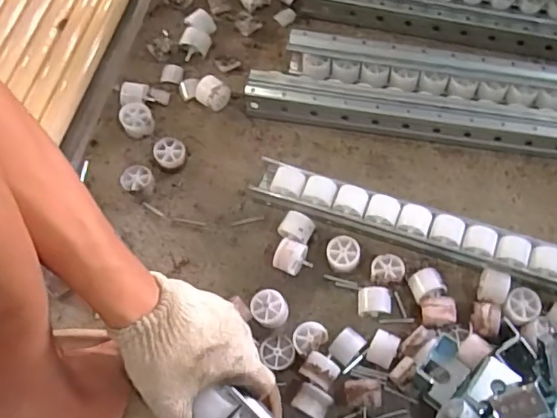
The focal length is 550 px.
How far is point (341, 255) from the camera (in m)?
0.584
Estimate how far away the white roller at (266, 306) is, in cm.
57.1
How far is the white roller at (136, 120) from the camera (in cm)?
65.1
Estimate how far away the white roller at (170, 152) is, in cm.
63.6
